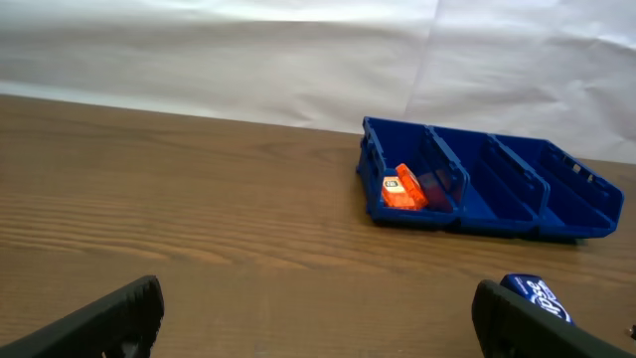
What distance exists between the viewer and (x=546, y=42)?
54.3 cm

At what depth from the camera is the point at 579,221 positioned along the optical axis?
1.381ft

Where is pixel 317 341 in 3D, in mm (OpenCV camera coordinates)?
(5, 132, 262)

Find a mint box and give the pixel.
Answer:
(537,296)

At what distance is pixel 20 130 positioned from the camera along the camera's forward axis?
18.75 inches

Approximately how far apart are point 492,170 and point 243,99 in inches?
16.68

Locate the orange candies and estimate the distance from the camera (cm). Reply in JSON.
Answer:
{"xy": [402, 187], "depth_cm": 41.7}

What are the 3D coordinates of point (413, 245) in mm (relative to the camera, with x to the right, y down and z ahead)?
(121, 76, 378)

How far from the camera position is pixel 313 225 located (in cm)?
38.4

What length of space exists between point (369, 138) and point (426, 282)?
19.5 centimetres

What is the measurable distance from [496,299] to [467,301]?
10.75 inches

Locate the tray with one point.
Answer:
(556, 184)

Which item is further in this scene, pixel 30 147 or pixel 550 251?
pixel 30 147

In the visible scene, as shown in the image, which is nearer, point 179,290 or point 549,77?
point 179,290

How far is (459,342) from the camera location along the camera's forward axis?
277mm

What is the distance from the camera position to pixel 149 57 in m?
0.545

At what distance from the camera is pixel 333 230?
0.382 meters

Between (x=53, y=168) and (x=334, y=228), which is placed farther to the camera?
(x=53, y=168)

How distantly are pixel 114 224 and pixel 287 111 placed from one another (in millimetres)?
350

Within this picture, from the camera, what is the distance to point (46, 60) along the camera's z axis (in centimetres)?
54.6
